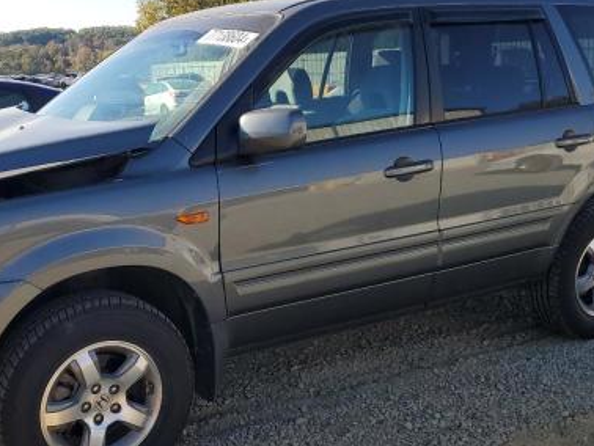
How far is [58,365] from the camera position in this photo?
270cm

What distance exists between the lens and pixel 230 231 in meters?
3.08

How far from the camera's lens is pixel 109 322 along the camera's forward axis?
2.79 m

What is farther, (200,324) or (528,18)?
(528,18)

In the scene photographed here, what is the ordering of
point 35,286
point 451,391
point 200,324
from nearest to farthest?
point 35,286 → point 200,324 → point 451,391

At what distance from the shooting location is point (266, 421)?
11.6ft

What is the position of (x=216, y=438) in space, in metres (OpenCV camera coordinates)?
(-0.37, 0.98, 3.36)

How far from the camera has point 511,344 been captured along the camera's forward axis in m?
4.46

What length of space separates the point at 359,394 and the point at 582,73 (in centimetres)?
217

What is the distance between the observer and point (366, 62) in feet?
11.8

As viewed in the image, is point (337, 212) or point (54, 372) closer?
point (54, 372)

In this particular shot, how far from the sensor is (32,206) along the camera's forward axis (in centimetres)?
264

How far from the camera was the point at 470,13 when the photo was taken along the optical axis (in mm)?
3986

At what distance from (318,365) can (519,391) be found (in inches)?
40.9

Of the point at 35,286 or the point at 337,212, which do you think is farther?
the point at 337,212

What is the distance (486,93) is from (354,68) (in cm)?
80

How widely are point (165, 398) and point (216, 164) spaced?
0.97m

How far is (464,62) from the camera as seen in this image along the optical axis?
12.9 feet

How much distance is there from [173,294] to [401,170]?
3.94 ft

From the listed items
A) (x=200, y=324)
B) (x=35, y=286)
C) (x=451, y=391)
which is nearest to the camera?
(x=35, y=286)

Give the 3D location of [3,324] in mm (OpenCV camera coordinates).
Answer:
(-1051, 363, 2600)

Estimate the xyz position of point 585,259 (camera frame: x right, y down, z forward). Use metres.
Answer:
(1.65, 0.22, 4.51)

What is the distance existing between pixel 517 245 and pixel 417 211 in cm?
78
